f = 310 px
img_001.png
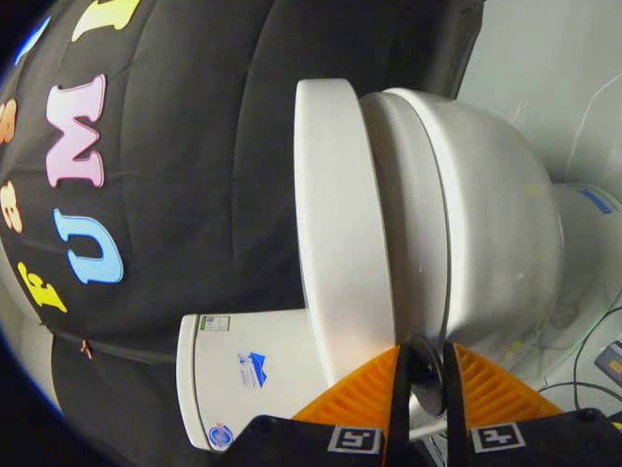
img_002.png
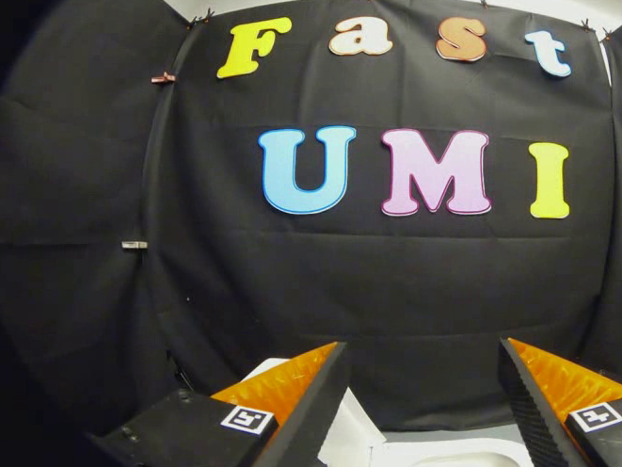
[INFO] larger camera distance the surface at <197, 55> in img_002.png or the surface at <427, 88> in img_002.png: The surface at <197, 55> in img_002.png.
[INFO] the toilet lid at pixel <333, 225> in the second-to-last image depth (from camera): 0.134 m.
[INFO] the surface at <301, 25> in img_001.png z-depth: 0.614 m.
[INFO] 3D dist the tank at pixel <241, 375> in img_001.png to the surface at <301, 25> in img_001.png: 0.862 m.
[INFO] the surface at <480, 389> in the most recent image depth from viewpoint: 0.904 m.
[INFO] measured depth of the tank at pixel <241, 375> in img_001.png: 0.469 m.
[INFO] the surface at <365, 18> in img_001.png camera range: 0.610 m.
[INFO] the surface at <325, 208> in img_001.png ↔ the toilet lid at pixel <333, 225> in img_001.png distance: 0.009 m.
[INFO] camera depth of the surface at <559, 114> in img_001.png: 0.375 m.
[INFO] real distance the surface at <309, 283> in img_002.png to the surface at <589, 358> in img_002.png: 1.188 m.
